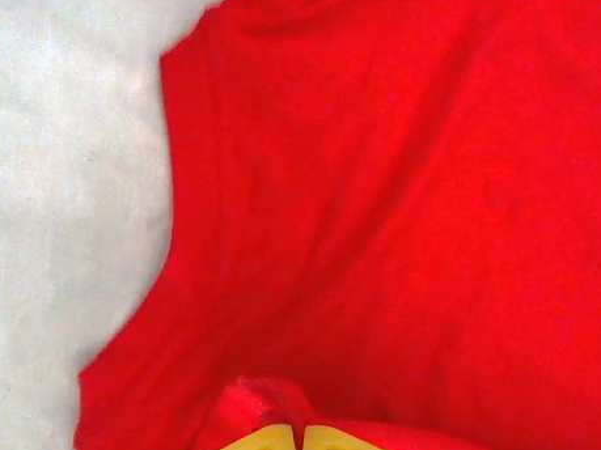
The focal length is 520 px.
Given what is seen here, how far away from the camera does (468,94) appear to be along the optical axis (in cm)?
24.9

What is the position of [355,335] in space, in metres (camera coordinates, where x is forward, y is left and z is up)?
(0.240, -0.026, -0.052)

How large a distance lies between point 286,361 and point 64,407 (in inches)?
3.76

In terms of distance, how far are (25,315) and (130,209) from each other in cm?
5.8

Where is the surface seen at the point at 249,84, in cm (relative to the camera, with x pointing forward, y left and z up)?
(21.5, 2.1, 5.7)

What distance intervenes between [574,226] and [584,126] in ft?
0.175

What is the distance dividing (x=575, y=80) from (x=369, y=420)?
204mm

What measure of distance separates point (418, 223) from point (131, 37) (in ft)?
0.479

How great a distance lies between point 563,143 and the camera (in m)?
0.271

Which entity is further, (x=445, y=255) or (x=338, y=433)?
(x=445, y=255)

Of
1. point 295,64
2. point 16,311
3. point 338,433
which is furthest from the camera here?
point 295,64

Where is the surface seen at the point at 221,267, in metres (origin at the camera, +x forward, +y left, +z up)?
(0.218, 0.033, -0.018)

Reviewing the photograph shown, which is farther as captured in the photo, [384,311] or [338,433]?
[384,311]

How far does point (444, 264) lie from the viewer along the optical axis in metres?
0.251

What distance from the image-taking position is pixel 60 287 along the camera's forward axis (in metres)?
0.202

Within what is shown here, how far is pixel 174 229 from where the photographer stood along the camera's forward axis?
0.210 metres

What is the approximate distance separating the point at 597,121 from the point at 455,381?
0.519 ft

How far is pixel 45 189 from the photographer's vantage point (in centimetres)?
19.7

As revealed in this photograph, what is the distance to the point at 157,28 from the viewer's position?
0.205 m

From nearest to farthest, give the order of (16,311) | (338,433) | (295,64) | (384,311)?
(338,433) < (16,311) < (295,64) < (384,311)

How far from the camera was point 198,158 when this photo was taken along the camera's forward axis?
211mm

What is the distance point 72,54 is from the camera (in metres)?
0.196

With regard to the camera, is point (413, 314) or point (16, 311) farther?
point (413, 314)
